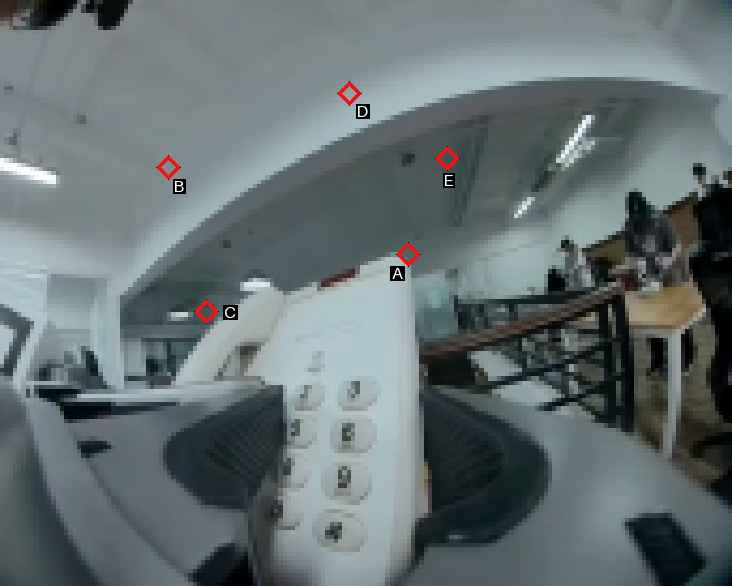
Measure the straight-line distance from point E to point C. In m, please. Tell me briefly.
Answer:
Straight-line distance, point E to point C: 6.82 meters.
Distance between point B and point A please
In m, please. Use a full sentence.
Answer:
distance from point B to point A is roughly 5.94 meters
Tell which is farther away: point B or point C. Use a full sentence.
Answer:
Measured from the camera, the farther of point B and point C is point C.
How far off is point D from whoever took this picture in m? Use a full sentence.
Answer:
The camera sees point D at a depth of 1.06 meters.
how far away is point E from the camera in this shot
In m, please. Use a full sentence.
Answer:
Point E has a depth from the camera of 3.14 meters.
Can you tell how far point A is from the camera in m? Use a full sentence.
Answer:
The distance from the camera to point A comes out to 6.38 meters.
